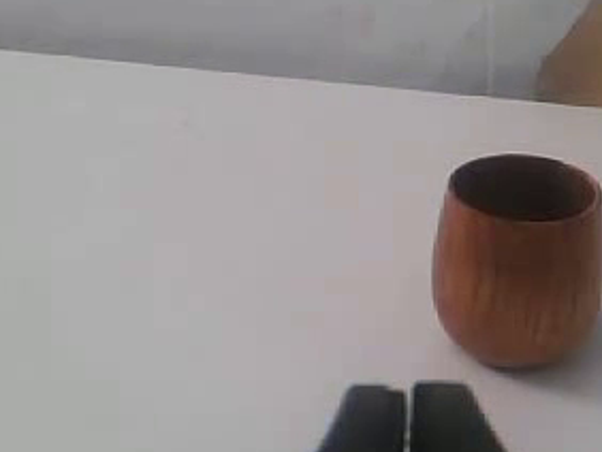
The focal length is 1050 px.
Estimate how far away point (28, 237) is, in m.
0.551
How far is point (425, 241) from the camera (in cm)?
56.3
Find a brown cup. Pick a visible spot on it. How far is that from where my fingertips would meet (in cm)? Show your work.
Where the fingertips would meet: at (403, 441), depth ≈ 12.0 cm
Brown cup: at (517, 271), depth ≈ 42.5 cm
Ahead = object depth - fingertip depth = 42.5 - 12.0 = 30.5 cm
Right of the fingertips ≈ 5.0 cm
Down from the fingertips ≈ 1.3 cm
Total distance = sqrt(ahead^2 + right^2 + down^2) = sqrt(30.5^2 + 5.0^2 + 1.3^2) = 30.9 cm
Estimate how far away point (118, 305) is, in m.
0.497
